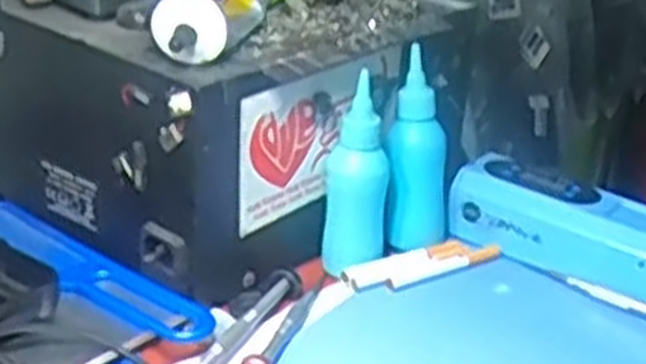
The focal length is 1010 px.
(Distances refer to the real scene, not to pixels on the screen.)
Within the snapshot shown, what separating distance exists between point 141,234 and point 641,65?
893 mm

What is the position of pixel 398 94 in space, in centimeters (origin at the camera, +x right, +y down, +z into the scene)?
(4.4, -5.1, 58.0)

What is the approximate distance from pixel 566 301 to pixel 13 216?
323 millimetres

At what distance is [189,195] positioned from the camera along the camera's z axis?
50.5cm

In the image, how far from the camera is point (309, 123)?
54.5 centimetres

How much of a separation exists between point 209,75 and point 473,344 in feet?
0.634

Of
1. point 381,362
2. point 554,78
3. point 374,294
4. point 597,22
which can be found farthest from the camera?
point 597,22

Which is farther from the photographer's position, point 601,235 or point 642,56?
point 642,56

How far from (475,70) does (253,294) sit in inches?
17.02

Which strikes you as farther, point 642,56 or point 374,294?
point 642,56

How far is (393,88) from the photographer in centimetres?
58.7

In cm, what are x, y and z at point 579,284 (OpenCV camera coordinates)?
(14.7, 5.9, 57.0)

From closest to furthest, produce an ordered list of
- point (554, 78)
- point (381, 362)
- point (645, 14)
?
1. point (381, 362)
2. point (554, 78)
3. point (645, 14)

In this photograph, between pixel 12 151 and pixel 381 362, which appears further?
pixel 12 151

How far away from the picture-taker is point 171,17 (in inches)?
19.25

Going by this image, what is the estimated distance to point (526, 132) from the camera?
36.12 inches

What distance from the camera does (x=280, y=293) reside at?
1.753ft

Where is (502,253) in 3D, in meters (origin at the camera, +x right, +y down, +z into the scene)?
(0.107, 0.042, 0.596)

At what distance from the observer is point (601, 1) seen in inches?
44.80

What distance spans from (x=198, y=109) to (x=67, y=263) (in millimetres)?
130

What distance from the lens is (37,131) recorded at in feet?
1.893

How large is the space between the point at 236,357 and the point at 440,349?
0.104 metres

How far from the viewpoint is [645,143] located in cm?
158.6
